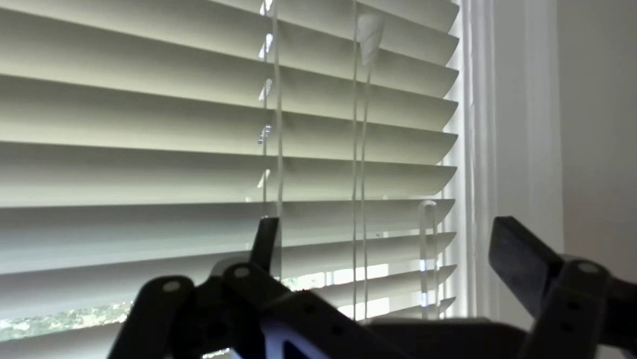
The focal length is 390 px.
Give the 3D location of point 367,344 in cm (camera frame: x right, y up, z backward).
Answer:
(1.0, -3.3, -7.8)

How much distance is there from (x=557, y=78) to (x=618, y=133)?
150mm

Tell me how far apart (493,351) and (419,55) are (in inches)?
7.98

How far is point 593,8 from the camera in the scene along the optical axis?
34.7 centimetres

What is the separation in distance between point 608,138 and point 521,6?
0.181m

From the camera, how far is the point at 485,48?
25.6 cm

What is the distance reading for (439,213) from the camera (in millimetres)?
253

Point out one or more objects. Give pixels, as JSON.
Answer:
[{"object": "vertical ladder cord", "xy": [280, 143]}, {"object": "clear looped strand", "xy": [426, 240]}, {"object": "white window blinds", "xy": [128, 127]}]

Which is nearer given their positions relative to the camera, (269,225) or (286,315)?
(286,315)

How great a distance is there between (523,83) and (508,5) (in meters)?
0.054

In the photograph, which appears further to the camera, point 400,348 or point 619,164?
point 619,164

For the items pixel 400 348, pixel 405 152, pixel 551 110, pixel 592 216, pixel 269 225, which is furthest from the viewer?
pixel 592 216

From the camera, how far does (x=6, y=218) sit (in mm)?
140

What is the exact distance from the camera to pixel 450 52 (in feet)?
0.839

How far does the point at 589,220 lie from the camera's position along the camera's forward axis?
338 millimetres

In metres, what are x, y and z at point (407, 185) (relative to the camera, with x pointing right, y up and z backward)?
(0.054, -0.004, -0.243)

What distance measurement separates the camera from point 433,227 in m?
0.250

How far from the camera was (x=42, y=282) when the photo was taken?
0.486ft
